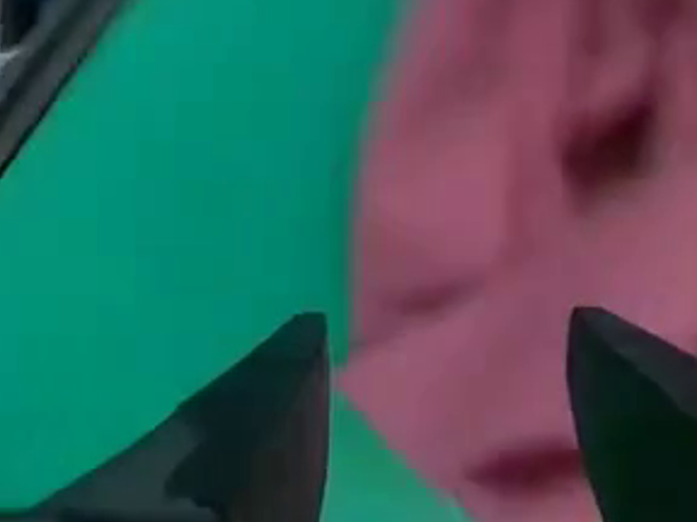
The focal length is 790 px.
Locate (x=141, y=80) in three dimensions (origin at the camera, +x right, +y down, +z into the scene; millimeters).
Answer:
(-72, -63, 272)

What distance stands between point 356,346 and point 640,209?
0.103 metres

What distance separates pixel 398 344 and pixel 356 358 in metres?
0.015

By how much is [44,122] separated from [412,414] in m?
0.162

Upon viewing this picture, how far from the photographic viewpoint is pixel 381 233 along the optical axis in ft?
0.846

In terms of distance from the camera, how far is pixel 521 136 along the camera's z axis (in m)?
0.255

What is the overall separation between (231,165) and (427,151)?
0.068 meters

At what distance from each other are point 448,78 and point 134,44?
0.110 meters

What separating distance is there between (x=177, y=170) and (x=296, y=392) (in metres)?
0.204

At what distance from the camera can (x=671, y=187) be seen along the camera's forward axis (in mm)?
251

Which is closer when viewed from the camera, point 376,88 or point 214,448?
point 214,448

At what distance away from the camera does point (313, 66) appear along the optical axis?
0.268m

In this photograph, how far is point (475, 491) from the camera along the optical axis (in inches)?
10.01

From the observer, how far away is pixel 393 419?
258 millimetres

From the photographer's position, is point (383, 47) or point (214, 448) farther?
point (383, 47)

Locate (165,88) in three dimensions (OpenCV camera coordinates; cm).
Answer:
(-6.3, -6.0, 27.1)

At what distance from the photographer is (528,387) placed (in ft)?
0.821

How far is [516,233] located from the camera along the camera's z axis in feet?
0.842

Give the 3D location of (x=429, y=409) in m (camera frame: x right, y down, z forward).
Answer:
(0.027, 0.048, 0.256)

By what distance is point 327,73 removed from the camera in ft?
0.877
